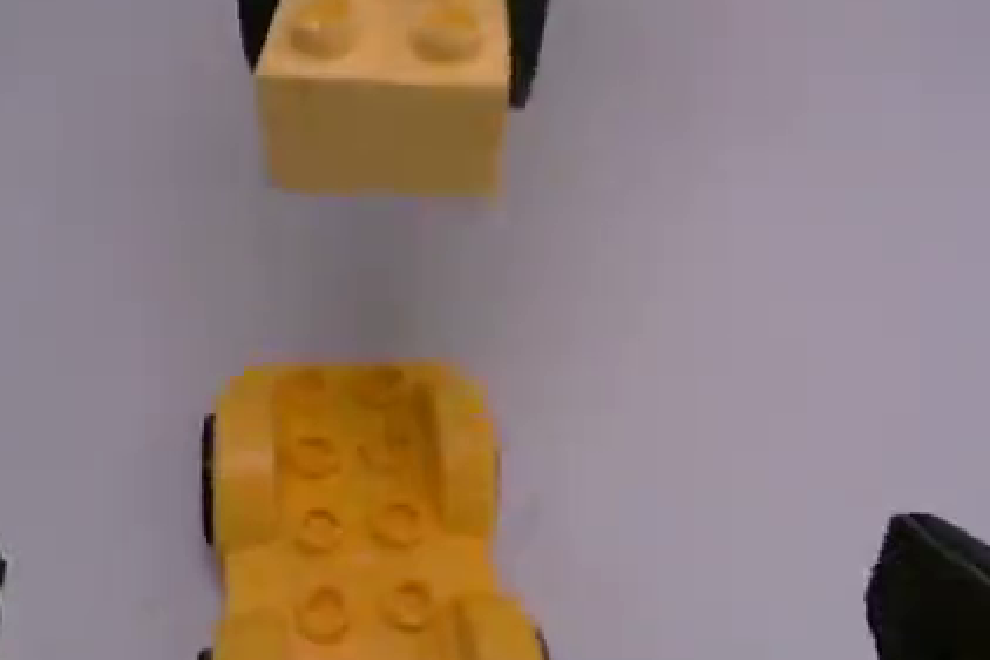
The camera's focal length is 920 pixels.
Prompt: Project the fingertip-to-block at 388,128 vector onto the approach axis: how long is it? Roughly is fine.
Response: 41 mm

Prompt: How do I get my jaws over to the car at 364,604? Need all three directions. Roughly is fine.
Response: Left 14 mm; down 60 mm; forward 51 mm

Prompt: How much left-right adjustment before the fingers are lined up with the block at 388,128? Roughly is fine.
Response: Left 7 mm

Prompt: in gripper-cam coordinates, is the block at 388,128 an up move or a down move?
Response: Up

